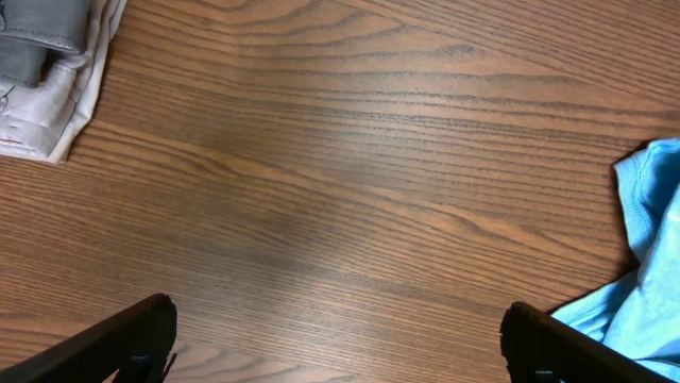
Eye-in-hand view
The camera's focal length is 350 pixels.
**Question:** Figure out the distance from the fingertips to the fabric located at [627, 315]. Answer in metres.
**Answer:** 0.317 meters.

